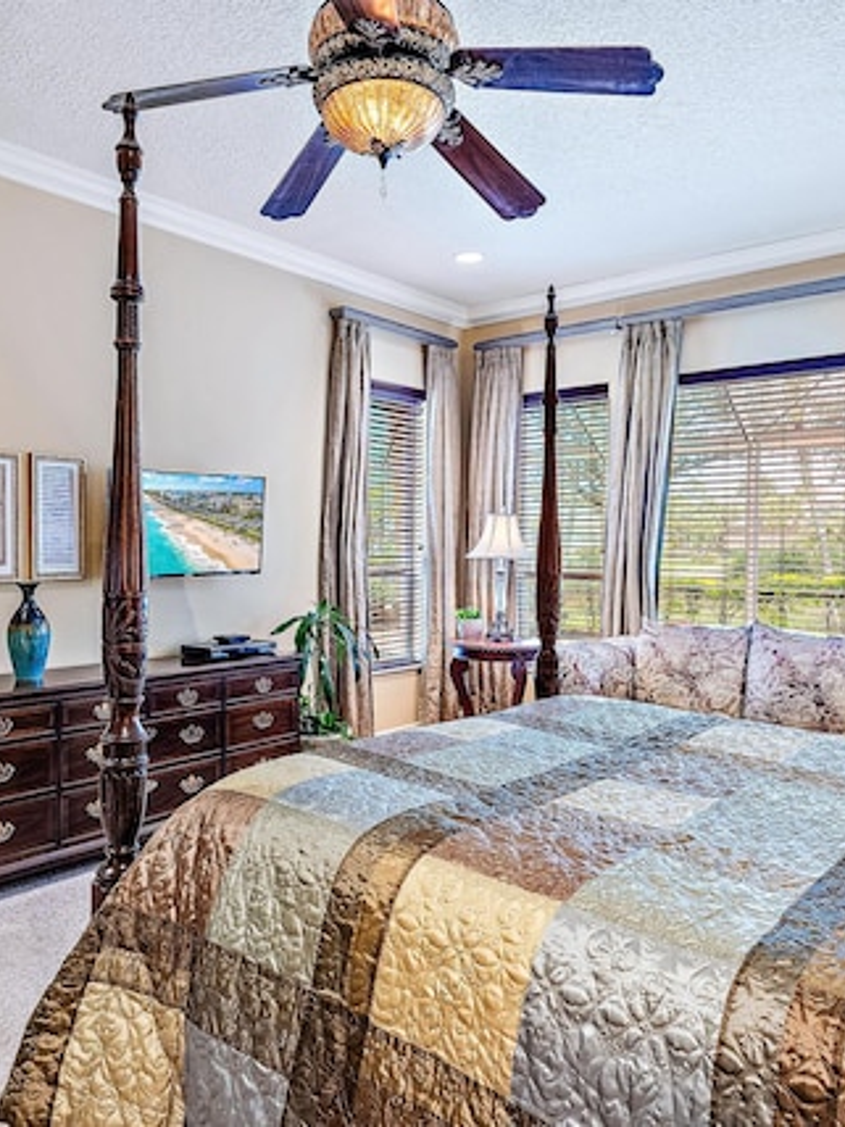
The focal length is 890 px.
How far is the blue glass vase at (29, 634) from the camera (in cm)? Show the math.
Edge pixels: (28, 581), (28, 686)
True size ≈ 39.9 cm
Size in pixels = 686 - 581 = 105 px
Distance from the camera = focal length * true size / size in pixels = 890 * 39.9 / 105 = 338.2 cm
